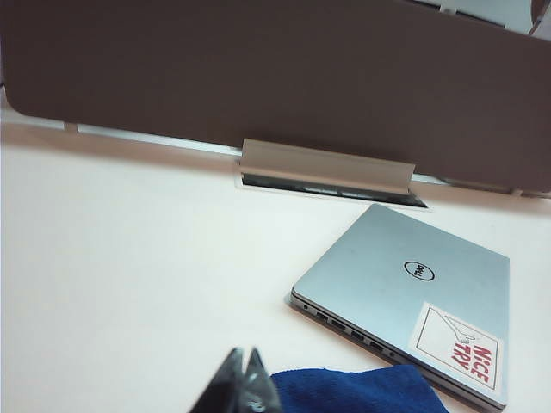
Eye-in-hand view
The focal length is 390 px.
Only counting the approach direction, the laptop is forward of the fingertip plane by 308 millimeters.
Lining my fingers up with the laptop takes a sideways move of 162 millimeters right.
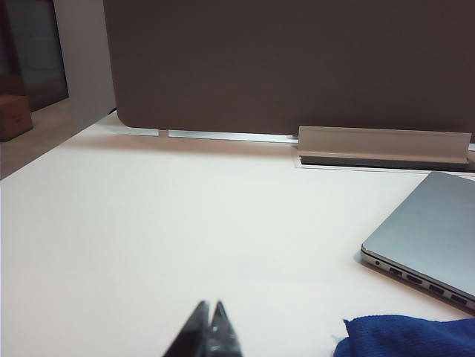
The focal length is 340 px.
Only counting the approach direction, the laptop is forward of the fingertip plane by 251 millimeters.
Lining my fingers up with the laptop takes a sideways move of 219 millimeters right.
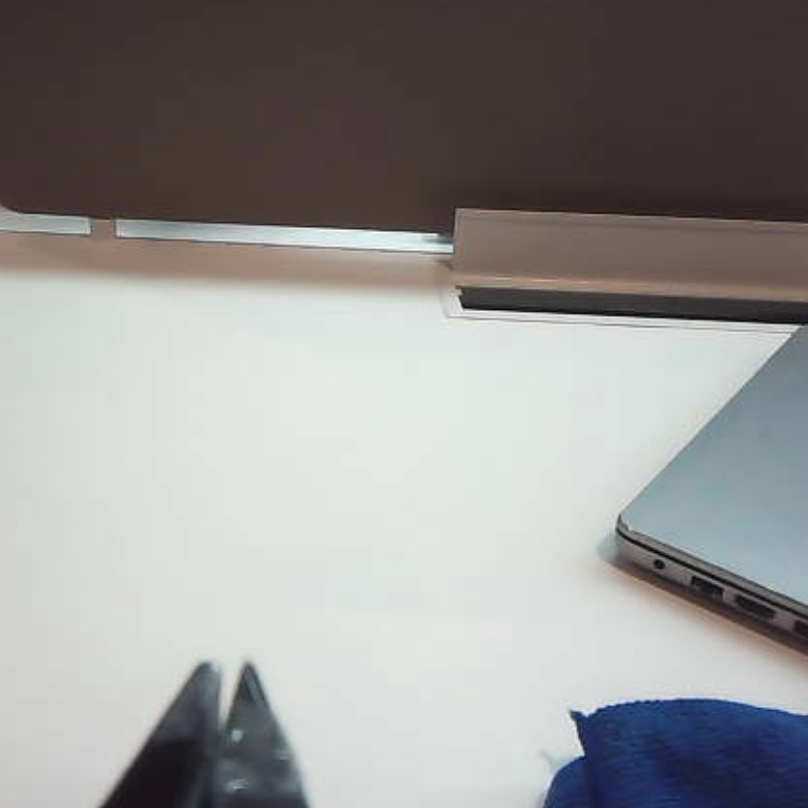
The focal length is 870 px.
Only counting the approach direction, the laptop is forward of the fingertip plane by 251 millimeters.
Lining my fingers up with the laptop takes a sideways move of 219 millimeters right.
